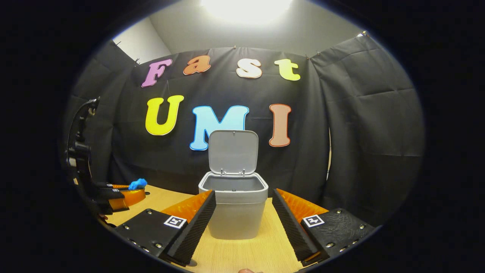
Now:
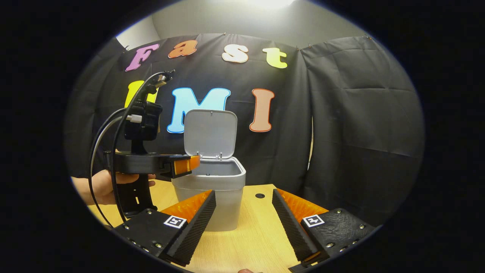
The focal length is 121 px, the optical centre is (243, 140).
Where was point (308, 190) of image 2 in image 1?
[327, 199]
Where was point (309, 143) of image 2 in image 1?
[327, 154]
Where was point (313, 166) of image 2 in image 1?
[332, 176]
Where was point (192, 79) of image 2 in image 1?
[210, 96]
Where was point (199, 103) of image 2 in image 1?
[219, 121]
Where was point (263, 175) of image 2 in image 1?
[284, 187]
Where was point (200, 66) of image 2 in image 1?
[216, 84]
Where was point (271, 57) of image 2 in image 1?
[283, 69]
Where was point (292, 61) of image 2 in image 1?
[304, 72]
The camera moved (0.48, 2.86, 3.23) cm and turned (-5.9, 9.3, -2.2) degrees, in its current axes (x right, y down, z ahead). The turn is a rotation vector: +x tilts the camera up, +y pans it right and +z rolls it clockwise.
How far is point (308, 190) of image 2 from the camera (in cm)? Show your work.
Same point in image 1: (327, 199)
Lens distortion: too large to triangulate
Depth by eye ≈ 69.7 cm
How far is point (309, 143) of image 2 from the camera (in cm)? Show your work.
Same point in image 1: (327, 154)
Lens distortion: too large to triangulate
Depth by eye ≈ 73.6 cm
